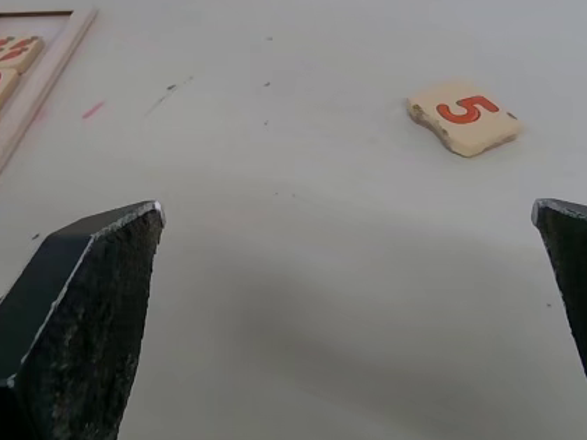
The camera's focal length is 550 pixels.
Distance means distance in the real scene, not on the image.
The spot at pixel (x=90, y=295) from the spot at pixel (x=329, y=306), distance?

8.0 centimeters.

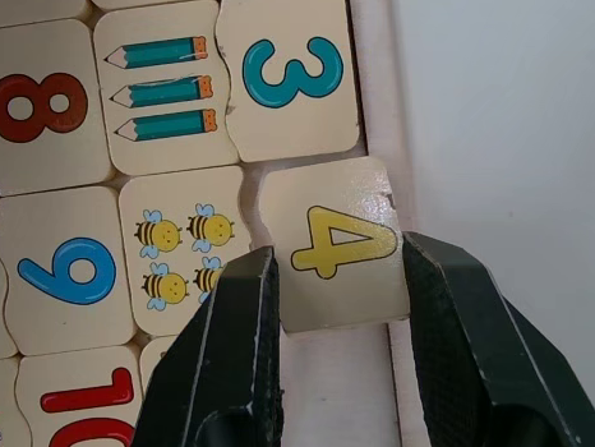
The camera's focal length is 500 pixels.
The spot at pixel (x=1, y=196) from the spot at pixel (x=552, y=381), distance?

10.9 centimeters.

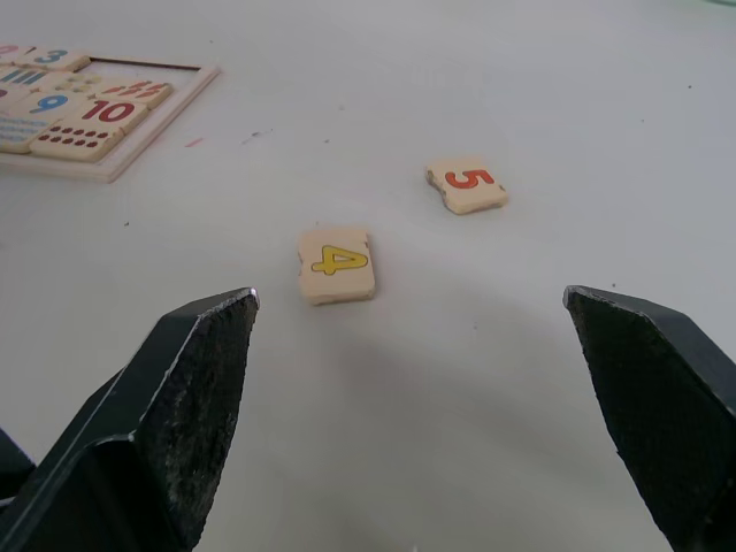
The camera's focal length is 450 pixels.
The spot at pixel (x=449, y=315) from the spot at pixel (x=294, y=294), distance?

5.5 centimeters.

